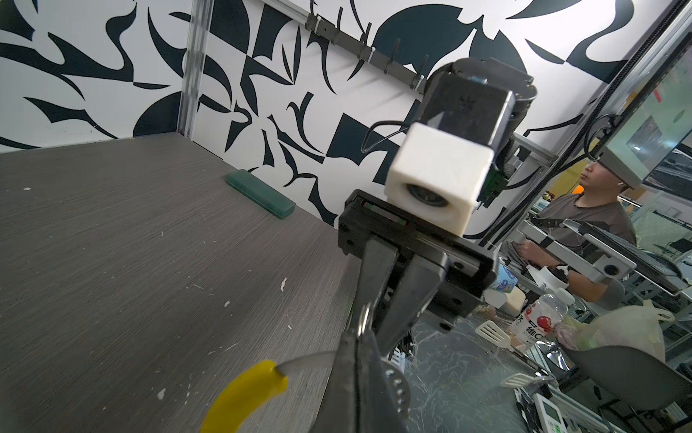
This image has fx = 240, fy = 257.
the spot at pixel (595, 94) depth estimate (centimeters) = 54
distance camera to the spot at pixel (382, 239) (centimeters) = 14
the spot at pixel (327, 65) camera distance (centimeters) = 66
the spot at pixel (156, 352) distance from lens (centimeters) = 34
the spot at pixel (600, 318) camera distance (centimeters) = 107
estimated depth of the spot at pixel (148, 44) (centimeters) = 62
